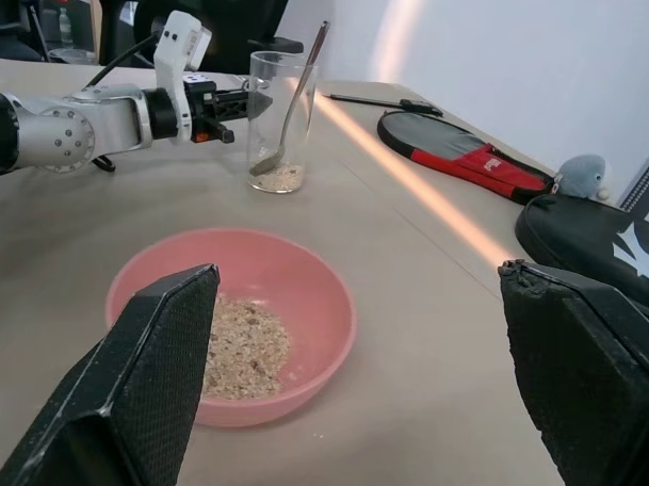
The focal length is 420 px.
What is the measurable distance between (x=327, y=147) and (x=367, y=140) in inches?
3.33

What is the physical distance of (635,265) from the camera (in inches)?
16.65

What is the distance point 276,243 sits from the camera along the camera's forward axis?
0.974 ft

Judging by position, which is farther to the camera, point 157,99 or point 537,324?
point 157,99

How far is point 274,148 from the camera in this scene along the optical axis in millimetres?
427

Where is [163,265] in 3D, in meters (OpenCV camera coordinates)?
(-0.104, 0.015, 0.271)

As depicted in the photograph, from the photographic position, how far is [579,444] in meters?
0.070

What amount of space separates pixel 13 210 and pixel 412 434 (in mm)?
352

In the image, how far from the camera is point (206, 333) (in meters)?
0.093

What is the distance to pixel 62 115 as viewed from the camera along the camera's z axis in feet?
1.106

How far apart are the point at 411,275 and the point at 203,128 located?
253 millimetres

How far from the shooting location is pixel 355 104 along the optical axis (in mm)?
785

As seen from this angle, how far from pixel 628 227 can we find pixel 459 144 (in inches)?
9.99

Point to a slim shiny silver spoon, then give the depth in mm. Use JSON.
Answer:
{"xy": [293, 96], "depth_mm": 402}

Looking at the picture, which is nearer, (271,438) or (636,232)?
(271,438)

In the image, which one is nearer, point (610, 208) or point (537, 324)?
point (537, 324)

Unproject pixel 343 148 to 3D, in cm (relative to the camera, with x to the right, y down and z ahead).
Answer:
(2.8, -13.4, 60.0)

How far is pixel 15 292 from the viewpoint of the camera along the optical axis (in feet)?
0.909
